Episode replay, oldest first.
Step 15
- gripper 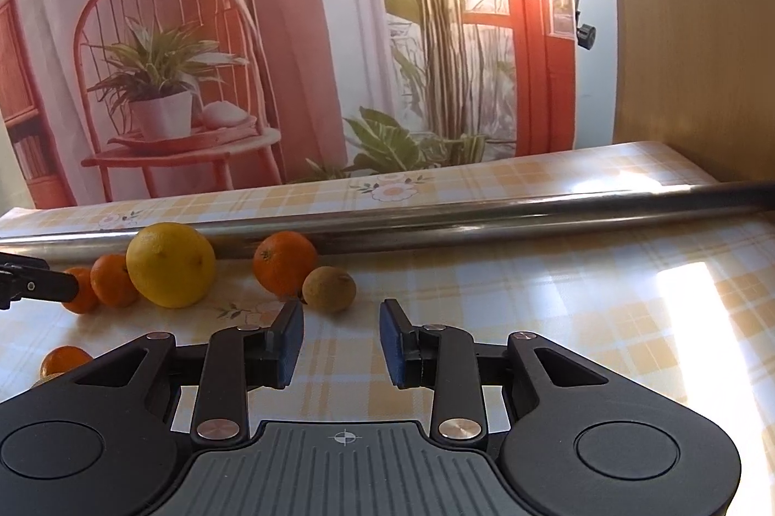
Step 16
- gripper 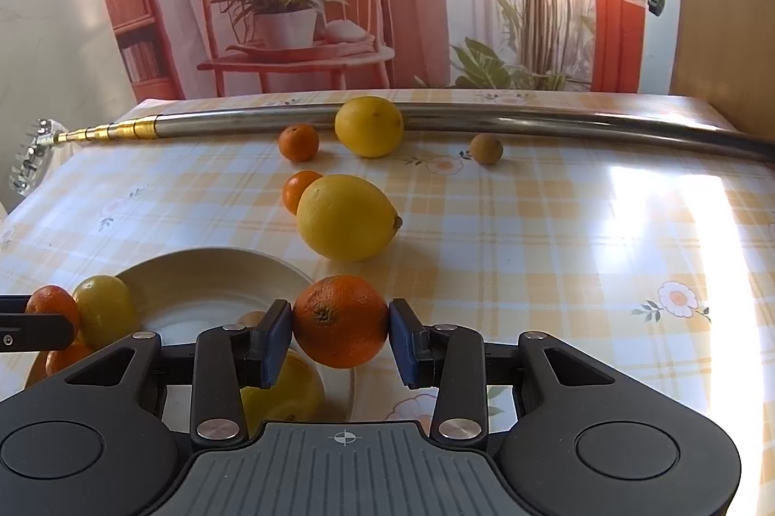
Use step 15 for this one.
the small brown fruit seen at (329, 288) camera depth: 21.6 cm
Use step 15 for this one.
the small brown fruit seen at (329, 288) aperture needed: 2.9 cm
